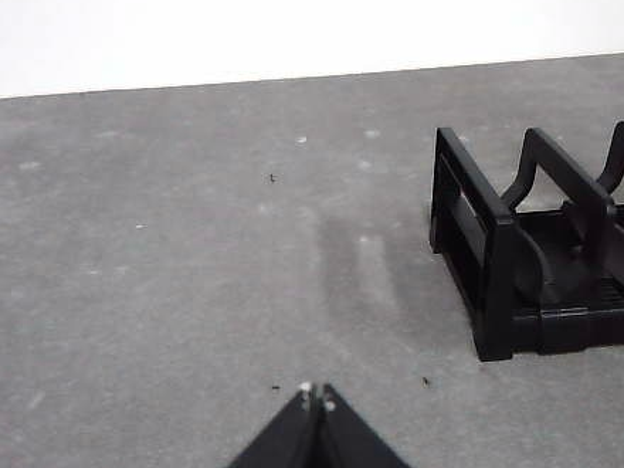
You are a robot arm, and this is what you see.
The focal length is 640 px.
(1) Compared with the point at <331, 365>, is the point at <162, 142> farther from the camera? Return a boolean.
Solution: true
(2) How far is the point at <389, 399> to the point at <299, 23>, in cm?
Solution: 54.4 cm
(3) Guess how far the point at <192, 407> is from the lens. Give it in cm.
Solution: 29.4 cm
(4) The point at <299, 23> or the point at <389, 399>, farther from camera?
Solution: the point at <299, 23>
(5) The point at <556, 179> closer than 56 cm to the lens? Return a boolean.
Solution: true
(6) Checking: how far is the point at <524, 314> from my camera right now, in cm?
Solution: 31.0 cm
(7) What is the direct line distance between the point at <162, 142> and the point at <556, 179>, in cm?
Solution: 37.3 cm
